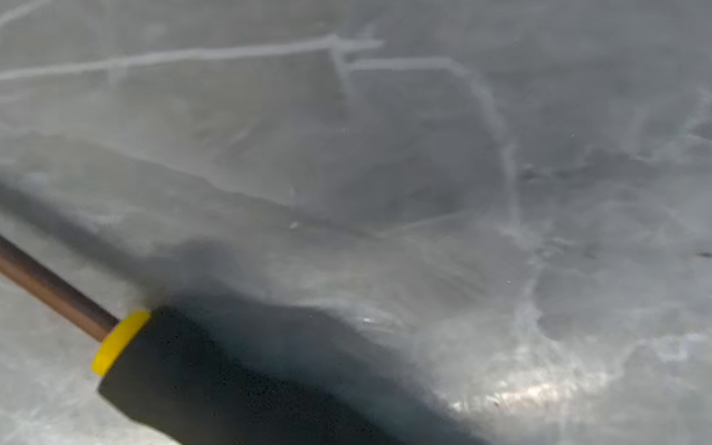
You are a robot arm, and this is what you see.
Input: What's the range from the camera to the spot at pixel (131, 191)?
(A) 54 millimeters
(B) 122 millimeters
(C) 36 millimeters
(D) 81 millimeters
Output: (B) 122 millimeters
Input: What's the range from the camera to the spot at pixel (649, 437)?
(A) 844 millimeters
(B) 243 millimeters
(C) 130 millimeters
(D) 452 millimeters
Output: (C) 130 millimeters
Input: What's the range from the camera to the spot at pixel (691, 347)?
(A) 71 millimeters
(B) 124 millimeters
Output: (B) 124 millimeters
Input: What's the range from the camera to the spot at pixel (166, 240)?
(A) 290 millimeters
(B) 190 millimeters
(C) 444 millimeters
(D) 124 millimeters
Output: (D) 124 millimeters
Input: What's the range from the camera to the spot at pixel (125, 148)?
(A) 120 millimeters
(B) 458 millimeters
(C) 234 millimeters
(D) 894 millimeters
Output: (A) 120 millimeters
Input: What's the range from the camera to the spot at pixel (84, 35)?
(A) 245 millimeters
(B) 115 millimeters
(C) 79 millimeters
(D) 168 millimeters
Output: (B) 115 millimeters
